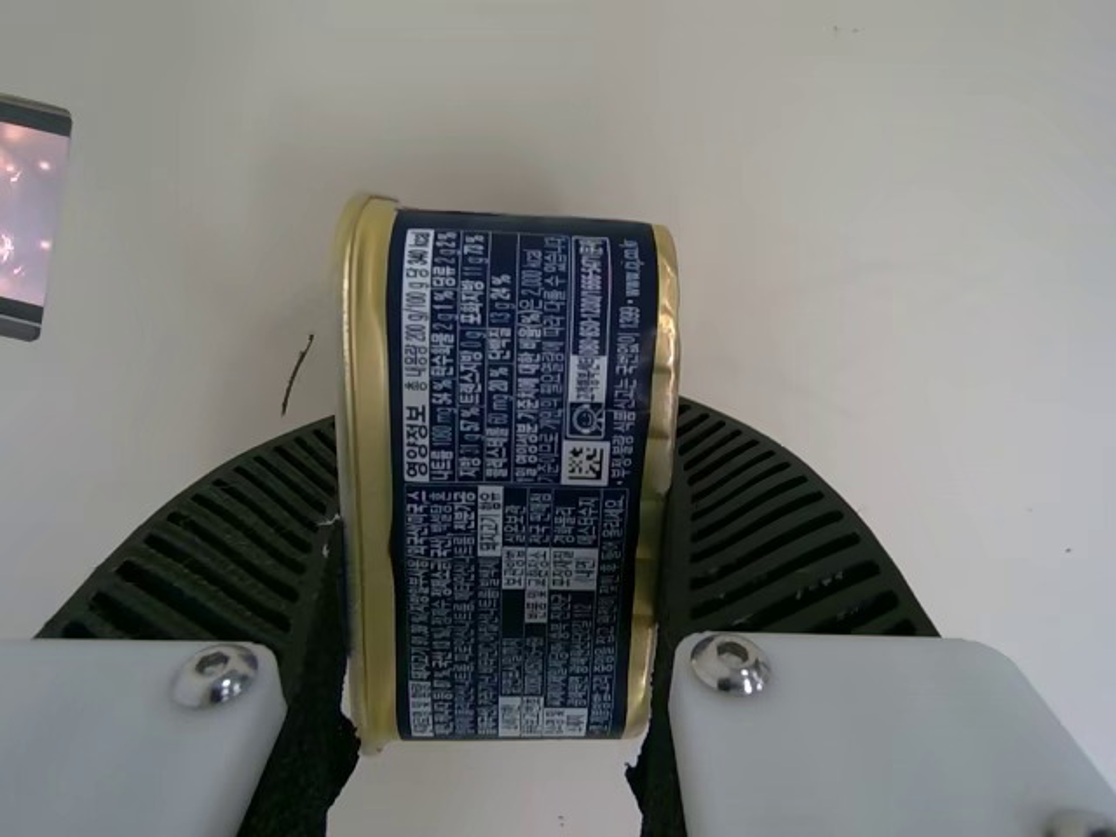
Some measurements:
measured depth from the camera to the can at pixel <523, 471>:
9.9 centimetres
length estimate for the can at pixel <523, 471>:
8.2 centimetres
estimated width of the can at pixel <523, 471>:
4.8 centimetres
